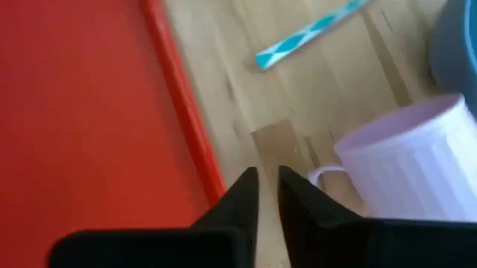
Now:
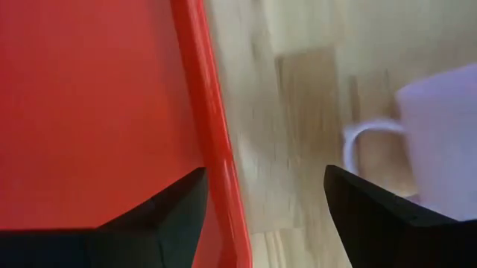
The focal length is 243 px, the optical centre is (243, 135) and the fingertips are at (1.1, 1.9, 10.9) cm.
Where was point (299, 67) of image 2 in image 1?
[269, 135]
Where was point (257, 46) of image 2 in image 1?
[237, 128]
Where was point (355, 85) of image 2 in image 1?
[310, 142]
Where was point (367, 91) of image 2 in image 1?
[318, 145]
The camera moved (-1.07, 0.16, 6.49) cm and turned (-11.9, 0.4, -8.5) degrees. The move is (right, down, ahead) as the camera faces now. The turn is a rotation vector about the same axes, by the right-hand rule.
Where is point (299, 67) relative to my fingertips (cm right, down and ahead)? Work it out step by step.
Same point in image 1: (269, 135)
Lens distortion: small
Without the rotation = (269, 135) rotated by (11.9, -0.4, 8.5) degrees = (271, 88)
Disparity in x = 271 - 299 = -28 px
Pixels from centre = 271 - 243 = 28 px
Depth = (focal length * move right - pixels from centre * move ahead) / disparity = (243 * (-1.07) - 28 * 6.49) / (-28) = (-260.01 - 181.72) / (-28) = -441.73 / (-28) = 15.8 cm
Right of the camera = (x - centre x) * depth / focal length = (299 - 243) * 15.8 / 243 = 3.6 cm
Down from the camera = (y - centre y) * depth / focal length = (67 - 135) * 15.8 / 243 = -4.4 cm
From the fingertips = (right, down, depth) - fingertips = (3.6, -4.4, 15.8) - (1.1, 1.9, 10.9) = (2.5, -6.3, 4.9) cm
Between the fingers? no
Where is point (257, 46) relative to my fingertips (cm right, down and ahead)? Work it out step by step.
Same point in image 1: (237, 128)
Lens distortion: small
Without the rotation = (237, 128) rotated by (11.9, -0.4, 8.5) degrees = (240, 76)
Disparity in y = 76 - 46 = 30 px
Pixels from centre = 76 - 135 = -59 px
Depth = (focal length * move down - pixels from centre * move ahead) / disparity = (243 * 0.16 - (-59) * 6.49) / 30 = (38.88 - (-382.91)) / 30 = 421.79 / 30 = 14.1 cm
Right of the camera = (x - centre x) * depth / focal length = (257 - 243) * 14.1 / 243 = 0.8 cm
Down from the camera = (y - centre y) * depth / focal length = (46 - 135) * 14.1 / 243 = -5.2 cm
From the fingertips = (right, down, depth) - fingertips = (0.8, -5.2, 14.1) - (1.1, 1.9, 10.9) = (-0.3, -7.1, 3.2) cm
Between the fingers? no
